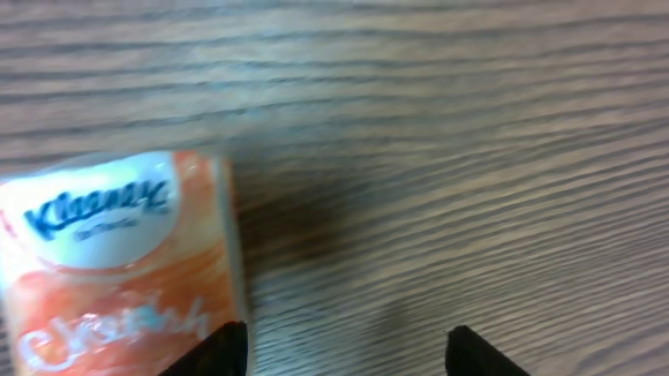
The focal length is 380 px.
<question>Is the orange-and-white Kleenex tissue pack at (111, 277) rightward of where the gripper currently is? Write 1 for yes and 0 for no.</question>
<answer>0</answer>
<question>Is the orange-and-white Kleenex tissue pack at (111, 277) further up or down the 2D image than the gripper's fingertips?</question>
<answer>up</answer>
